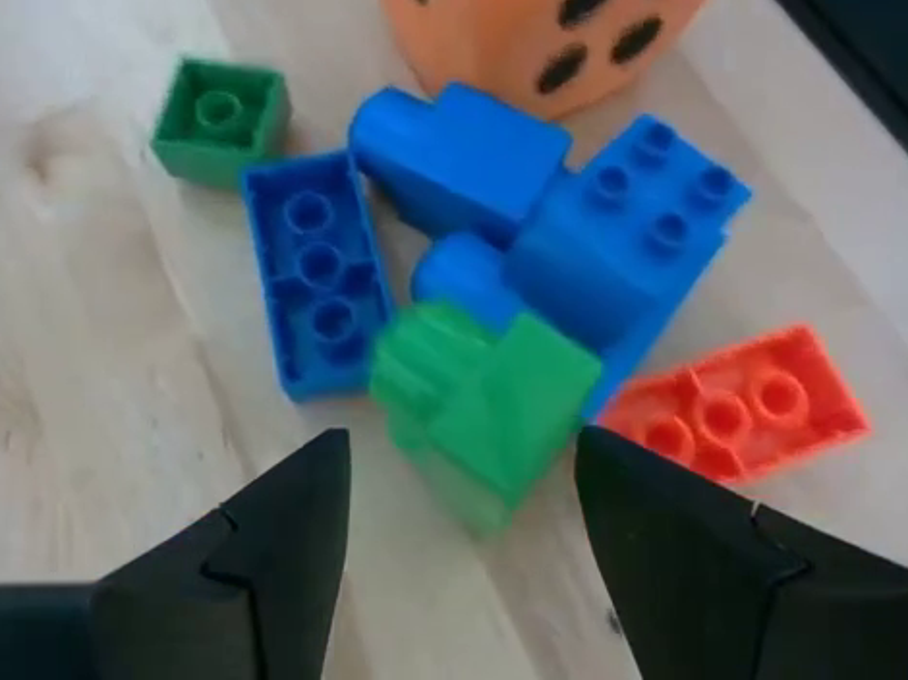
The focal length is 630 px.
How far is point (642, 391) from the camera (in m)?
0.157
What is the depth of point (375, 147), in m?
0.171
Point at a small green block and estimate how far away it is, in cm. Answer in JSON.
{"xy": [219, 116], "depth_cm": 18.6}
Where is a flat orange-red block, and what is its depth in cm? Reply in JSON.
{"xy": [737, 402], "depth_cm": 15.0}
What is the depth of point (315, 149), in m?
0.201
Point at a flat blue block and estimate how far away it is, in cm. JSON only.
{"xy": [310, 275], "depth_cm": 17.0}
